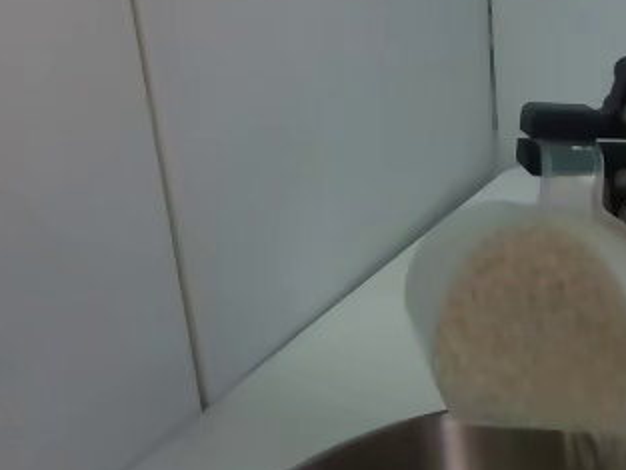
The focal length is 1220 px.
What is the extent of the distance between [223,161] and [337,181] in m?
0.12

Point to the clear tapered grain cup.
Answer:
(557,311)

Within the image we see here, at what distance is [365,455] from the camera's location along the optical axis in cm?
39.3

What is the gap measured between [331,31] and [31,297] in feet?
0.85

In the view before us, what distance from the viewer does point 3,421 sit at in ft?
1.61

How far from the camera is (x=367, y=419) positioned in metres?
0.58

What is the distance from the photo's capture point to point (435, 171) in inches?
32.17

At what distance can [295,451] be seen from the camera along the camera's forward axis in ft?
1.85

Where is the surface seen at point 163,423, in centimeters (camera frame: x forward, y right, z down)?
(58.1, -7.2, 9.0)

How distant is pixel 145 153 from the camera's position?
55.0 cm

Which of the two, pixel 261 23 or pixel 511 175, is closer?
pixel 261 23

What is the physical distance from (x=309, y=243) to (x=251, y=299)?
6.2 cm

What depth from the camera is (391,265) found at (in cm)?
76.2

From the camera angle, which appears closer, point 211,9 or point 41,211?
point 41,211

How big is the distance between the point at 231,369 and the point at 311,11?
0.20m

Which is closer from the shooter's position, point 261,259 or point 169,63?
point 169,63

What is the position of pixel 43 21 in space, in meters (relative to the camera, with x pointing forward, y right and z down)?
(0.487, -0.105, -0.083)

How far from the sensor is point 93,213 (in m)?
0.52
